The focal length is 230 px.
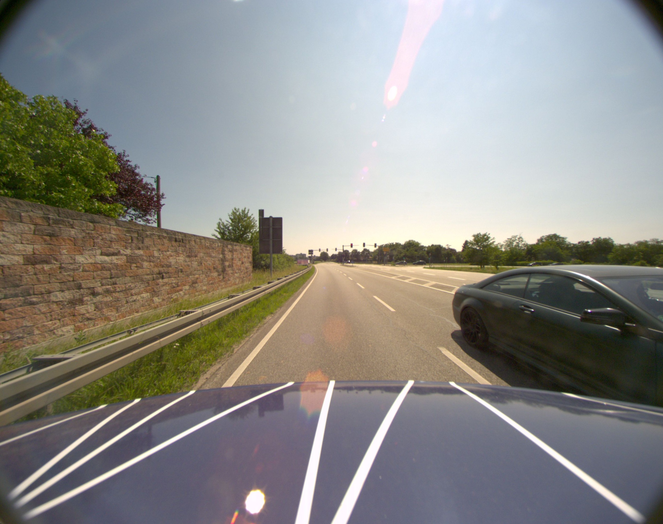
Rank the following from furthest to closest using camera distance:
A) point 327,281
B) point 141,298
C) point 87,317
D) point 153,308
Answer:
1. point 327,281
2. point 153,308
3. point 141,298
4. point 87,317

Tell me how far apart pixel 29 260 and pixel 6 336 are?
1.08 m

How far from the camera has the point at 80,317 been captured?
424 centimetres

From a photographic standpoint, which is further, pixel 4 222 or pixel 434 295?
pixel 434 295

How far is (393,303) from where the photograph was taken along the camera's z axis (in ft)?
29.7

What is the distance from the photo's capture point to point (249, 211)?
25235 millimetres

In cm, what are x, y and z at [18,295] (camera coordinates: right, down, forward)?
(-455, 44, 337)

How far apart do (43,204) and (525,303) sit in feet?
29.7

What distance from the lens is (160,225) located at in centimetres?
1685

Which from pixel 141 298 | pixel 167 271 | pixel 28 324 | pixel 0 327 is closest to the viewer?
pixel 0 327

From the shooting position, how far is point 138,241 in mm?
5548

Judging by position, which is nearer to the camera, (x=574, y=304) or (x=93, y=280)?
(x=574, y=304)

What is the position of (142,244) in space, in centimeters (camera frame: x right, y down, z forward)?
(-464, -48, 566)

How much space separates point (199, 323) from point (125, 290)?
2.73 meters

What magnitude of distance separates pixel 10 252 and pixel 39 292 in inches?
27.3

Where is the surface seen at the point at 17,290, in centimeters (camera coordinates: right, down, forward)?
(-455, 37, 336)

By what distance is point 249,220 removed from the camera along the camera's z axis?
25009mm

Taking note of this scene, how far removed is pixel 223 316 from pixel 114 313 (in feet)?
7.47

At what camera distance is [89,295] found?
4.40 m

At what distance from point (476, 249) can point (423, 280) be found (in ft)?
110

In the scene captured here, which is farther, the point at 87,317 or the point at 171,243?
the point at 171,243

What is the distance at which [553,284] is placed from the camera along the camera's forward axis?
139 inches

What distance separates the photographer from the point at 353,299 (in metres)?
10.1
